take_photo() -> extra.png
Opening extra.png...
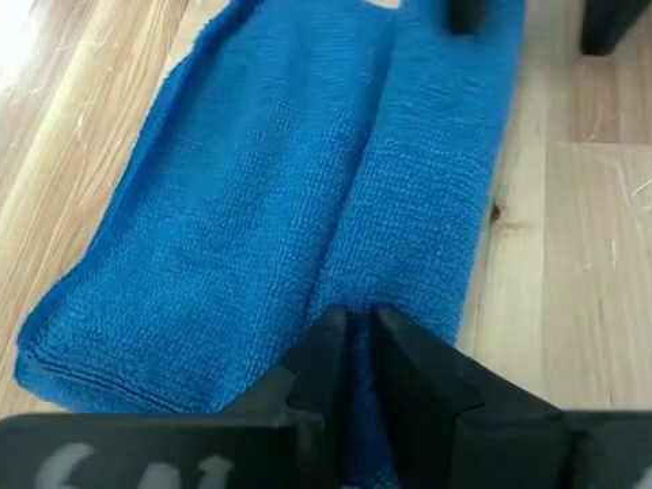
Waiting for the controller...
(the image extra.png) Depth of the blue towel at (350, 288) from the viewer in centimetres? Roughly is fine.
The distance between the lens and the blue towel at (350, 288) is 11 cm.
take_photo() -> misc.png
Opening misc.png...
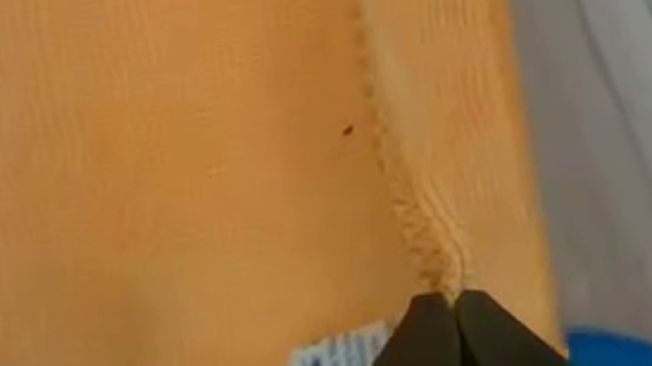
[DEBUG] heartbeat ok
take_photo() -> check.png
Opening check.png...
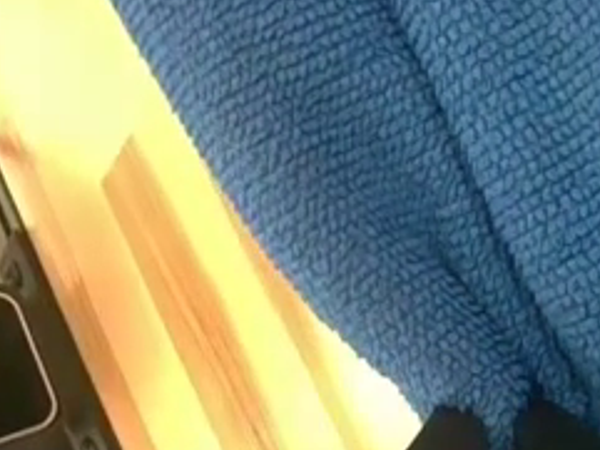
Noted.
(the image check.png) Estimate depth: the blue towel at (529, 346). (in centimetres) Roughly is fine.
The blue towel at (529, 346) has a depth from the camera of 9 cm.
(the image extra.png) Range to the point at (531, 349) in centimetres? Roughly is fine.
In camera coordinates, the point at (531, 349) has a depth of 10 cm.
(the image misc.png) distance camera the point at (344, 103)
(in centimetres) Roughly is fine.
In camera coordinates, the point at (344, 103) has a depth of 15 cm.
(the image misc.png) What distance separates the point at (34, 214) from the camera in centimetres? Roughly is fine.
The distance between the camera and the point at (34, 214) comes out to 14 cm.
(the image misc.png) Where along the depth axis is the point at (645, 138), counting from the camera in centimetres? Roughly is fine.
The point at (645, 138) sits 16 cm from the camera.
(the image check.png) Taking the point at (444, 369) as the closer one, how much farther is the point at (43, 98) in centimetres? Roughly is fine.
From the camera, the point at (43, 98) is more distant than the point at (444, 369) by 12 cm.
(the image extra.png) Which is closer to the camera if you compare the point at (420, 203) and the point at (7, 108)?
The nearer to the camera, of the point at (420, 203) and the point at (7, 108), is the point at (420, 203).
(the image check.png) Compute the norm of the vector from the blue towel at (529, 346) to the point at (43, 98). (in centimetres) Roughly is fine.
From the blue towel at (529, 346) to the point at (43, 98) it is 16 cm.
